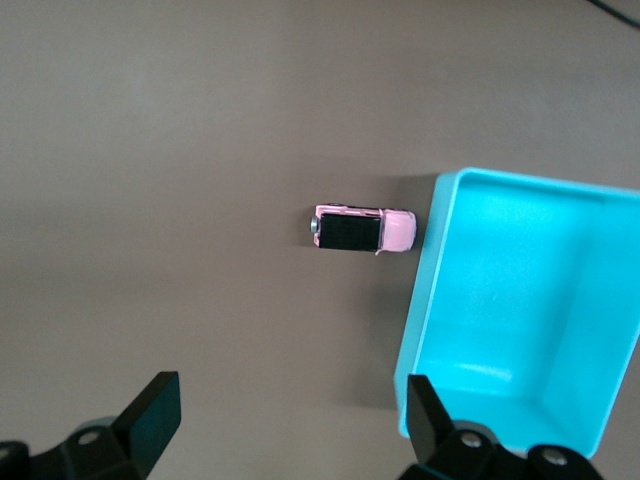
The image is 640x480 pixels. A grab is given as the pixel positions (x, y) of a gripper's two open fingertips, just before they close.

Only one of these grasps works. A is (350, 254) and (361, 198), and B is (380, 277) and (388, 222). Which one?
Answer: A

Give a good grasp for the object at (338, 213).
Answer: [[360, 254], [364, 199]]

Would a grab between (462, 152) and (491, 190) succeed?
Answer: Yes

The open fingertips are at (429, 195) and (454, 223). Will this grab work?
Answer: Yes

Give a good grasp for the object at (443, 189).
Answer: [[428, 199], [453, 225]]

